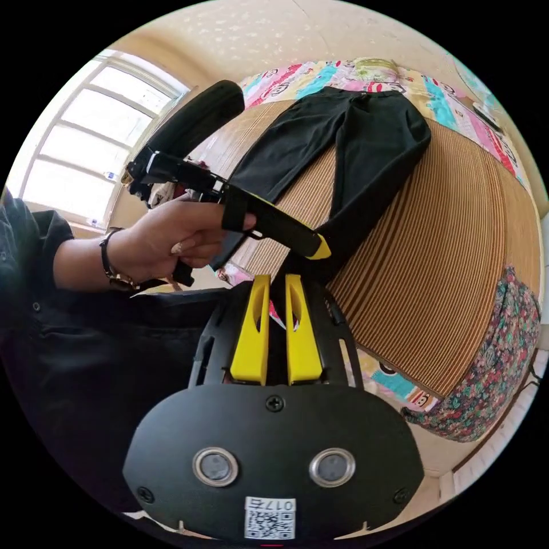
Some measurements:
Quick one: depth of the point at (x=235, y=411)? Reply in plain English. -> The camera depth at the point at (x=235, y=411) is 4.1 cm.
